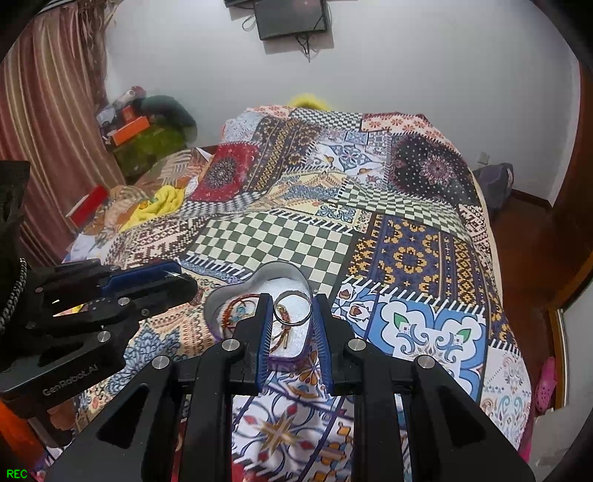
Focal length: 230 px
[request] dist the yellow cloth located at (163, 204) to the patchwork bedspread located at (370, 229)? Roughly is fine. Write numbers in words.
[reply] Five hundred ninety millimetres
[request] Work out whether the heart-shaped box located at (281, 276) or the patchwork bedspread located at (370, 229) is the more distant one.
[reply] The patchwork bedspread
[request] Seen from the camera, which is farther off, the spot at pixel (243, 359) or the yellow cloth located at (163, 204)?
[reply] The yellow cloth located at (163, 204)
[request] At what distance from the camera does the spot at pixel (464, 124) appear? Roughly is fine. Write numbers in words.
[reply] Nine hundred forty-seven millimetres
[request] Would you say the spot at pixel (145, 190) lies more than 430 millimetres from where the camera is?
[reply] Yes
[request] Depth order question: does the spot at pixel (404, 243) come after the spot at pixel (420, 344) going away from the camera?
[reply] Yes
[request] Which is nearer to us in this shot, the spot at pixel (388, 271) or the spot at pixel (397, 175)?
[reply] The spot at pixel (388, 271)
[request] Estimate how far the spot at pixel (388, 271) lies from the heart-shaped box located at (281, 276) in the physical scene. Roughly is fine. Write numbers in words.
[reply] One hundred twenty millimetres
